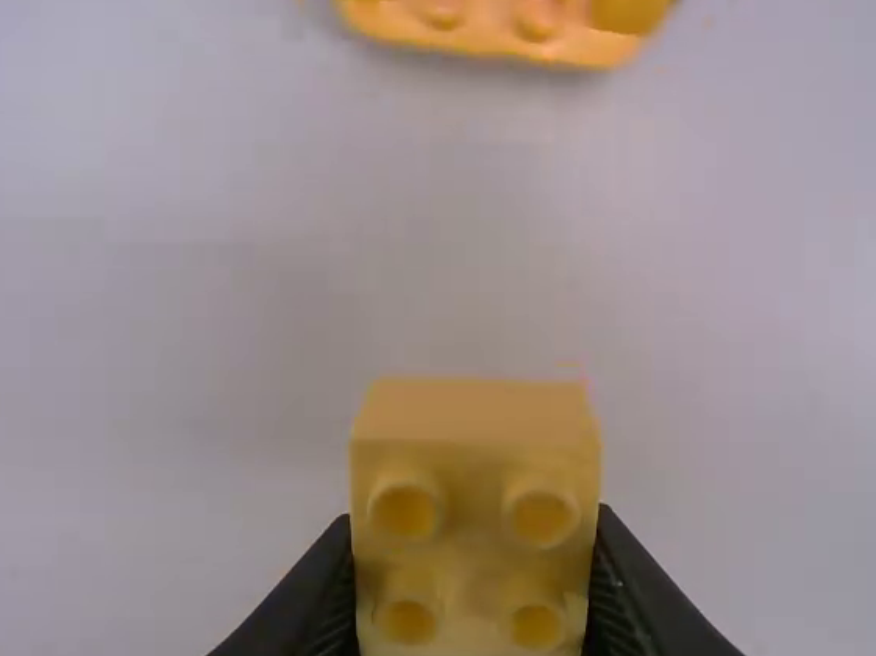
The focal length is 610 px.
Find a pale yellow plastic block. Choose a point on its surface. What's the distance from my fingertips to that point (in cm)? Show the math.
Where the fingertips would meet: pixel (470, 544), depth ≈ 9.5 cm
Pale yellow plastic block: pixel (477, 472), depth ≈ 7.7 cm
Forward = object depth - fingertip depth = 7.7 - 9.5 = -1.8 cm
Right of the fingertips ≈ 0.1 cm
Down from the fingertips ≈ -1.5 cm
Total distance = √(forward² + right² + down²) = √((-1.8)² + 0.1² + (-1.5)²) = 2.3 cm
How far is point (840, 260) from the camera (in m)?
0.13
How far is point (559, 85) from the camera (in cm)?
12.1
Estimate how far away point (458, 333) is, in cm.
13.6
